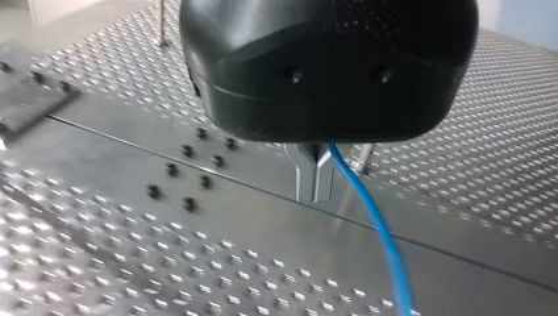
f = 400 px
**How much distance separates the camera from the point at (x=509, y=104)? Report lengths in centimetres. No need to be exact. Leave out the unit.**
59

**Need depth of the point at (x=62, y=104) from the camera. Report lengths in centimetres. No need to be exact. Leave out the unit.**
38

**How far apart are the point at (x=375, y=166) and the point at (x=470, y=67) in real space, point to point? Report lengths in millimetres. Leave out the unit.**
390

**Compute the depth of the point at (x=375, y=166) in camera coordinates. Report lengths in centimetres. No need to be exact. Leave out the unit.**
41

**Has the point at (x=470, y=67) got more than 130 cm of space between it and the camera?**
no

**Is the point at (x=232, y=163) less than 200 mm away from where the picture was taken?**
no

